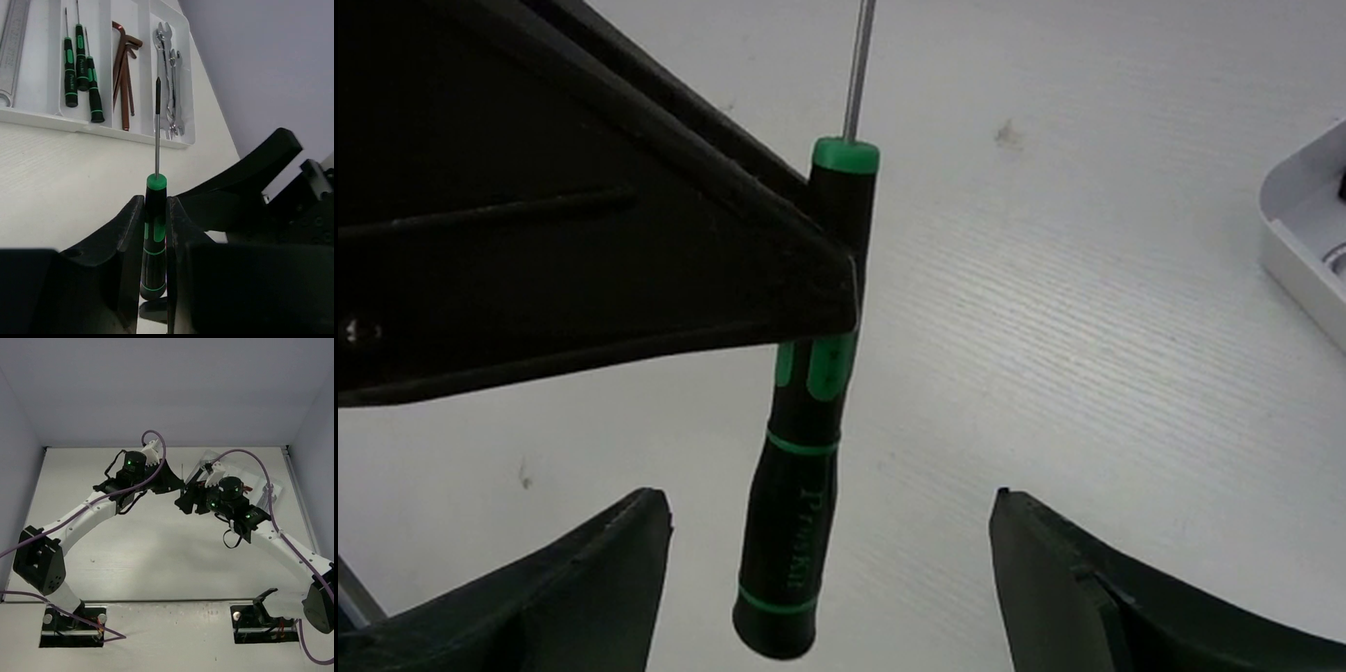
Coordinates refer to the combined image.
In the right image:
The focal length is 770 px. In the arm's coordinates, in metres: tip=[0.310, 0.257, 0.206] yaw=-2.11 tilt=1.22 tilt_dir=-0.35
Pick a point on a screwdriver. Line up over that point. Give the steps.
Screwdriver: pixel (800, 519)
Going straight down, the gripper lands at: (826, 506)
Gap right in the image ≈ 0.001 m
Gap up in the image ≈ -0.004 m
Image right, in the arm's axes = (cos(yaw), sin(yaw)) = (cos(-2.11), sin(-2.11)) = (-0.513, -0.858)
Image up, in the arm's axes = (-sin(yaw), cos(yaw)) = (0.858, -0.513)
Move = gap right × image right + gap up × image up = 0.001 × (-0.513, -0.858) + (-0.004) × (0.858, -0.513) = (-0.004, 0.001) m
Target = tip + move = (0.310, 0.257) + (-0.004, 0.001) = (0.306, 0.258) m
Length of the move = √((-0.004)² + 0.001²) = 0.004 m
Lined up already (within 0.02 m)? 0.004 < 0.02, so yes
